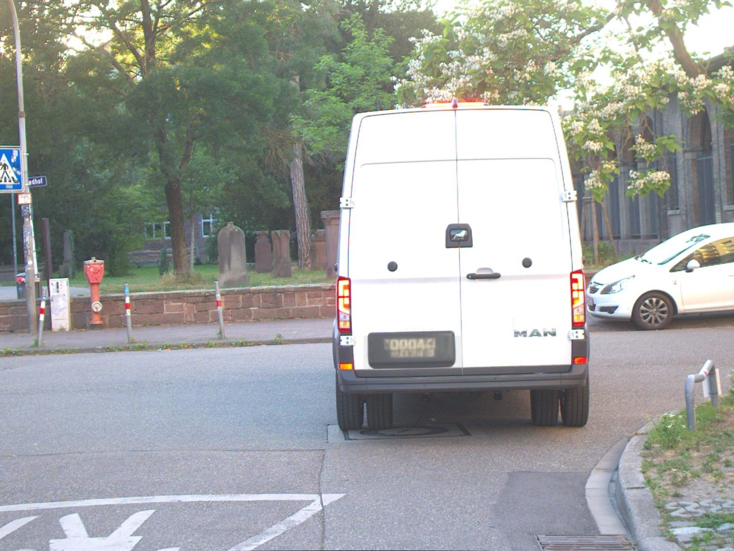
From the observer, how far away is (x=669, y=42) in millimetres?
26112

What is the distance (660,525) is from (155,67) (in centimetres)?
4096

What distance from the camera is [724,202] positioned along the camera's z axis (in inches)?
1883

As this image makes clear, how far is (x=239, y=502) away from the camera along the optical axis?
32.5 feet

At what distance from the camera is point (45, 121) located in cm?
4426

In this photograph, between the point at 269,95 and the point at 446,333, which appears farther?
the point at 269,95

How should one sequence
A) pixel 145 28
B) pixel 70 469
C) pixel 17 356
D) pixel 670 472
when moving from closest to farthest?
pixel 670 472
pixel 70 469
pixel 17 356
pixel 145 28

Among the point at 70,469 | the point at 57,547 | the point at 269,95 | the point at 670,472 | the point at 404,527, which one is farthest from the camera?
the point at 269,95

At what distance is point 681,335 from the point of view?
2330 centimetres

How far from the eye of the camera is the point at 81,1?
43.7m

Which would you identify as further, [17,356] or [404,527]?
[17,356]

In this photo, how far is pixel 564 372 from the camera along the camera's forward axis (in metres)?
11.7

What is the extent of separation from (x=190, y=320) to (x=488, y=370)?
1730 centimetres

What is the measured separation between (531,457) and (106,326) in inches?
699

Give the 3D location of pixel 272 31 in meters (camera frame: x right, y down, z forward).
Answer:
(-2.66, -6.83, 44.31)

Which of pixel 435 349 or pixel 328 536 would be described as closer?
pixel 328 536

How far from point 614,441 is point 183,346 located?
540 inches

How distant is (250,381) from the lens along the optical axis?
18.4 meters

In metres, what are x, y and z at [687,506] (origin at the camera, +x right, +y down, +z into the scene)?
(1.83, 1.31, 9.00)

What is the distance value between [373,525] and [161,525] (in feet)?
4.01

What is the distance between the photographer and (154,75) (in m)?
52.7

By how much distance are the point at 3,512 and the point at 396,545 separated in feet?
8.85

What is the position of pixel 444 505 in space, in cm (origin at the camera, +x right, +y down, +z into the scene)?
(48, 141, 970)
